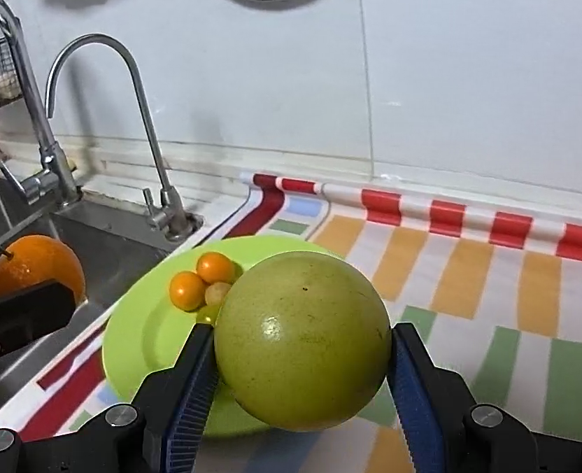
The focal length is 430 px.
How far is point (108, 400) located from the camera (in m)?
0.297

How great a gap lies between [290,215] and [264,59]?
0.179 meters

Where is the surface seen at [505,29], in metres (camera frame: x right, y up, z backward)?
(0.181, 0.173, -0.302)

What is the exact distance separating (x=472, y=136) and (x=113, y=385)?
1.232 feet

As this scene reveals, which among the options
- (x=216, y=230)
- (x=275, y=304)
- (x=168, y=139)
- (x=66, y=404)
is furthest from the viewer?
(x=168, y=139)

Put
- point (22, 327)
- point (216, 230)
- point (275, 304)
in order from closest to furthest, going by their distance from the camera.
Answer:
point (275, 304)
point (22, 327)
point (216, 230)

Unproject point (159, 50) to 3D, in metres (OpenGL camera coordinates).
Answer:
(-0.172, 0.239, -0.504)

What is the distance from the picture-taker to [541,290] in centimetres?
33.2

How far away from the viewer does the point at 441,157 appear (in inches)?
15.82

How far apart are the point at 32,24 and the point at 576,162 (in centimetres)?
84.7

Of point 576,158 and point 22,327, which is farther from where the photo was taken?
point 576,158

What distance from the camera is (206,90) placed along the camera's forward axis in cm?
50.4

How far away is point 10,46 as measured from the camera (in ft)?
1.620

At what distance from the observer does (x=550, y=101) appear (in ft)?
1.033

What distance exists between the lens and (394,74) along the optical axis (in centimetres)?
37.9

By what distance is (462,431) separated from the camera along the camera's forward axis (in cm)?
7.2

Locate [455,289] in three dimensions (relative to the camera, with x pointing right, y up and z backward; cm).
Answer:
(14.3, -4.7, -35.5)

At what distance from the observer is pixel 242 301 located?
105 mm

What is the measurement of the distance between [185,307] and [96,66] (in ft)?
1.457

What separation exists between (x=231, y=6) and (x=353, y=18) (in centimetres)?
14.2

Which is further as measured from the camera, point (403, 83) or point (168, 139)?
point (168, 139)

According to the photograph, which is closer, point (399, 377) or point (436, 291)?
point (399, 377)

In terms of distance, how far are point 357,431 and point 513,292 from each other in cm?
18.8
